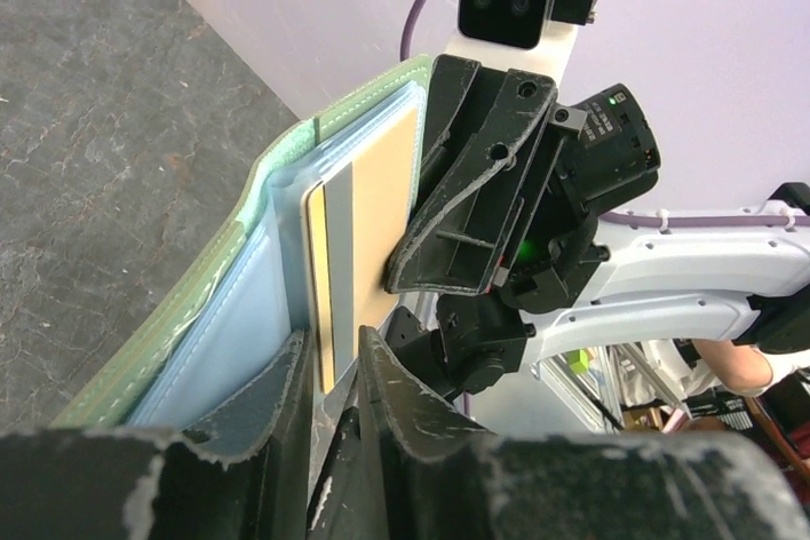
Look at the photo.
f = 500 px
(1) The tan credit card at column 381, row 217 within 2 cm of the fingers' ends? Return a boolean.
Solution: false
